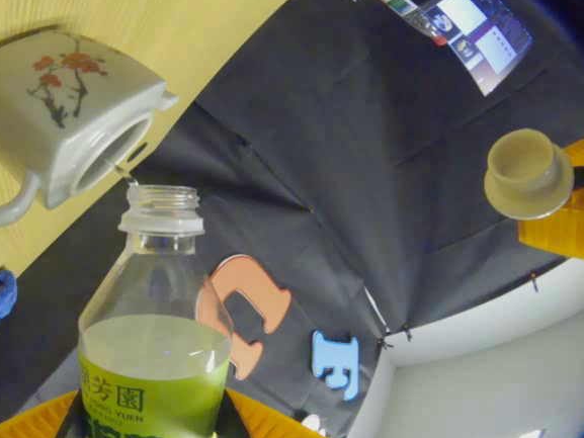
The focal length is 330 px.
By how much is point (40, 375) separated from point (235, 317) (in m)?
0.55

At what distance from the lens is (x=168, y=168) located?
2.787 ft

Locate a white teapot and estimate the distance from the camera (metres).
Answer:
[54, 123], 0.098 metres

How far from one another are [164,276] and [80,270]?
1.976ft

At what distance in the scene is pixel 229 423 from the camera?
0.11 metres

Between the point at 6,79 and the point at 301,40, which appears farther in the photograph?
the point at 301,40

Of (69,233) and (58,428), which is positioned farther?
(69,233)

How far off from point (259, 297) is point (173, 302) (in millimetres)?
882

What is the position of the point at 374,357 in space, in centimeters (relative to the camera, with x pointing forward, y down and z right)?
(151.4, 75.6, 49.1)

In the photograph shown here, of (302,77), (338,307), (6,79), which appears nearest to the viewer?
(6,79)

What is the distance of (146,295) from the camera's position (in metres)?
0.10

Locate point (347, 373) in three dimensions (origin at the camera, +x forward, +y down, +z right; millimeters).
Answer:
(1269, 725, 302)

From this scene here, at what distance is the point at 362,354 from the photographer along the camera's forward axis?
1.41 meters

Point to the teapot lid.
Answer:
(527, 172)

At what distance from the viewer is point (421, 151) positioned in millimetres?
1153

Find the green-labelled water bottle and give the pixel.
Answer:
(151,367)

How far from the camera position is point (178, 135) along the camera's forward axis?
2.997 ft

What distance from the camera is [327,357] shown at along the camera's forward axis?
117.1 cm

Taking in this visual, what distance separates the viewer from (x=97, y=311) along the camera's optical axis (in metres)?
0.10

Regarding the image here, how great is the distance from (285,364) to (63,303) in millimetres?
741
